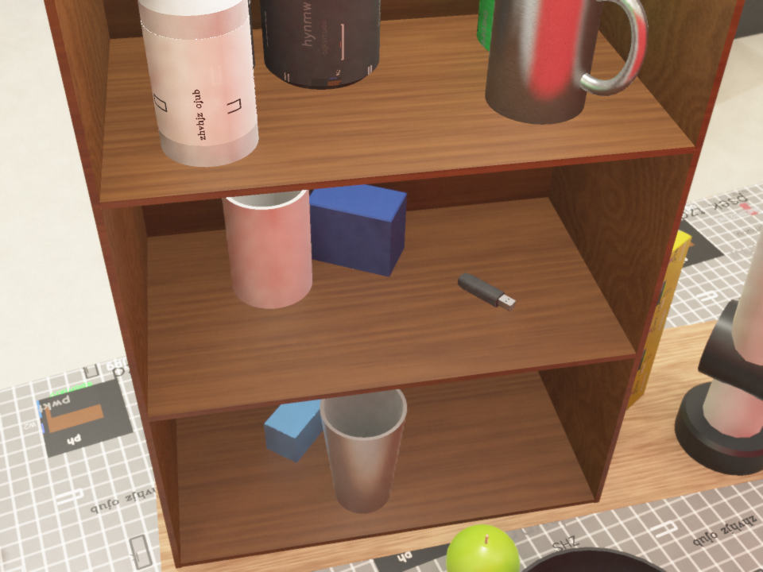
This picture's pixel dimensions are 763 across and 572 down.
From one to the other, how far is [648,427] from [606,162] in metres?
0.309

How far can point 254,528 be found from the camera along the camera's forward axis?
801mm

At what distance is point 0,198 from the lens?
227.4cm

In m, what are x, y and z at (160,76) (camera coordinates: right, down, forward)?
(-0.127, -0.120, 0.525)

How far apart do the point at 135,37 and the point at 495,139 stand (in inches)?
11.41

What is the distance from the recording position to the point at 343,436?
735mm

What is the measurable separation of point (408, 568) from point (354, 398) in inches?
5.95

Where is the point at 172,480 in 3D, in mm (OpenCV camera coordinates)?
(-179, 167, 787)

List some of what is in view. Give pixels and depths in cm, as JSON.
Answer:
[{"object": "plug", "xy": [486, 291], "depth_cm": 74.3}, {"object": "mug", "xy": [553, 57], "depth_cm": 57.1}]

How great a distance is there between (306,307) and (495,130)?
0.231 m

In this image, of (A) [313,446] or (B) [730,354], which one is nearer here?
(B) [730,354]

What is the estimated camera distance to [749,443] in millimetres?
845

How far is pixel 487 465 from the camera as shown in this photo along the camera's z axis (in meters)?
0.858

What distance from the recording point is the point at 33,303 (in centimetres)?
198.4

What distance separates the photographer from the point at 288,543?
2.595ft

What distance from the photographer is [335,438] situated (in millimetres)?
743

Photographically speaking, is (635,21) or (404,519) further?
(404,519)

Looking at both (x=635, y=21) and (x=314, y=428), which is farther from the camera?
(x=314, y=428)
